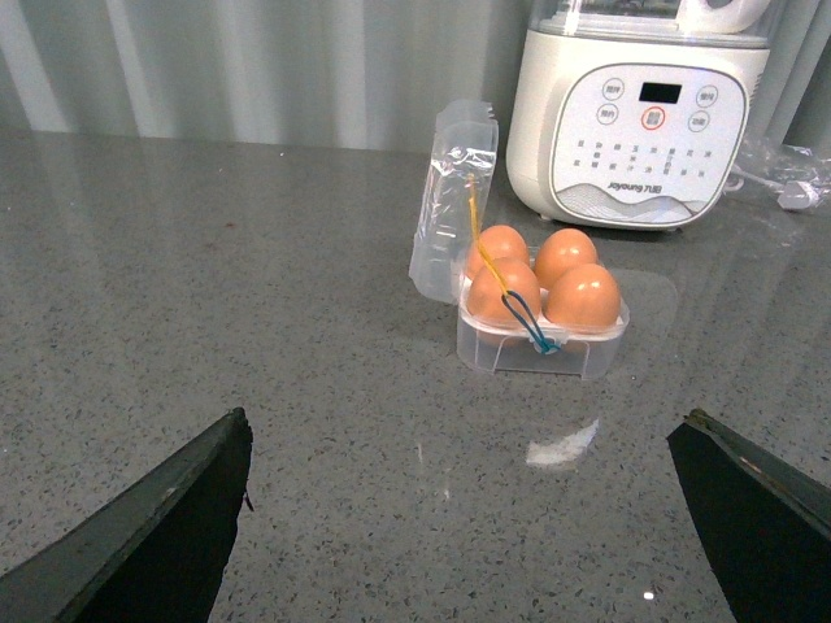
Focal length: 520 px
Q1. quick check: the egg at [566, 249] left or right of the tool tip
A1. Right

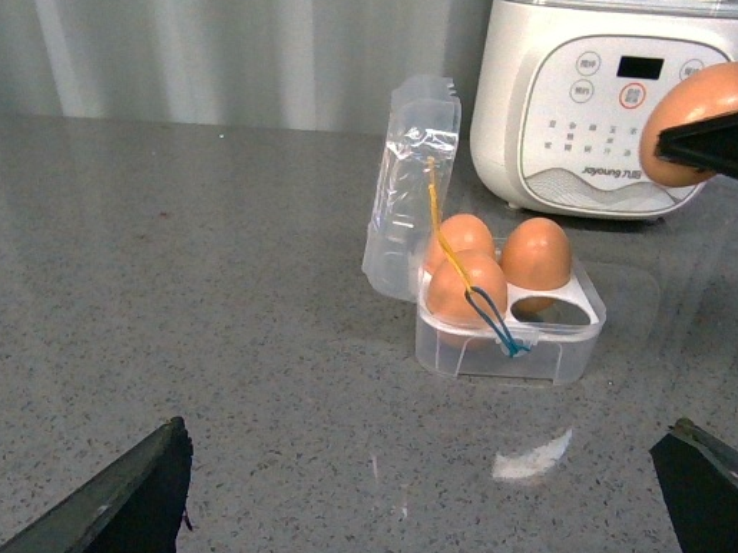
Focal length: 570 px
Q2. quick check: the egg at [724, 88] left or right of the tool tip
A2. Right

